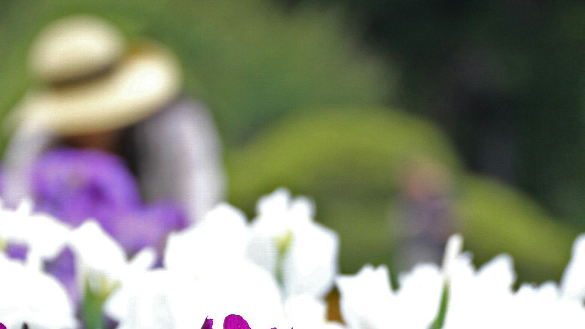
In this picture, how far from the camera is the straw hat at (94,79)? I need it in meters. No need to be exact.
2.55 m.
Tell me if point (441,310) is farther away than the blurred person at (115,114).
No.
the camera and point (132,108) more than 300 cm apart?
No.
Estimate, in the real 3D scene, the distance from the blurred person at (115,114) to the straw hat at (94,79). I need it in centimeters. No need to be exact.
14 cm.
